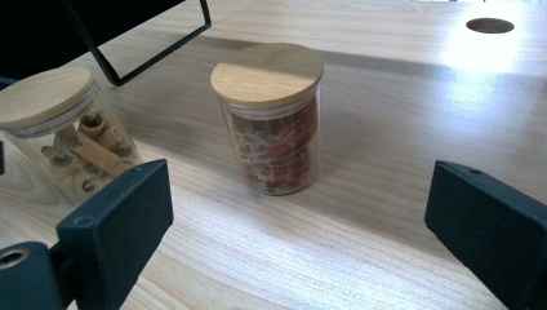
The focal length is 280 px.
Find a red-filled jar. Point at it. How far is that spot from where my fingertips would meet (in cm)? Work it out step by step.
Where the fingertips would meet: at (295, 177), depth ~ 11.2 cm
Red-filled jar: at (274, 119), depth ~ 15.0 cm
Ahead = object depth - fingertip depth = 15.0 - 11.2 = 3.8 cm
Right of the fingertips ~ -0.8 cm
Down from the fingertips ~ -2.8 cm
Total distance = sqrt(ahead**2 + right**2 + down**2) = sqrt(3.8**2 + (-0.8)**2 + (-2.8)**2) = 4.8 cm
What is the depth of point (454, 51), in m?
0.299
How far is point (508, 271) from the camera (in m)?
0.066
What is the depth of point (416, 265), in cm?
15.1
